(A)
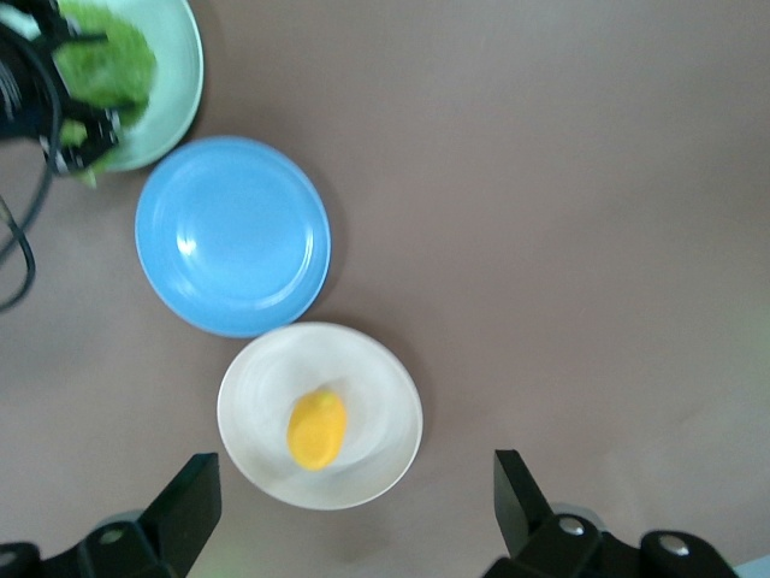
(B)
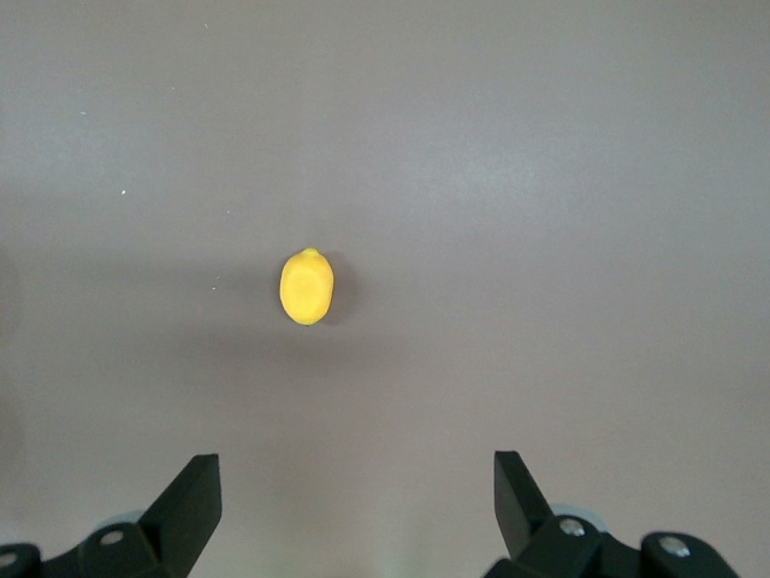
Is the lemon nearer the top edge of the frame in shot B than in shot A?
Yes.
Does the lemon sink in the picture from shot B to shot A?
Yes.
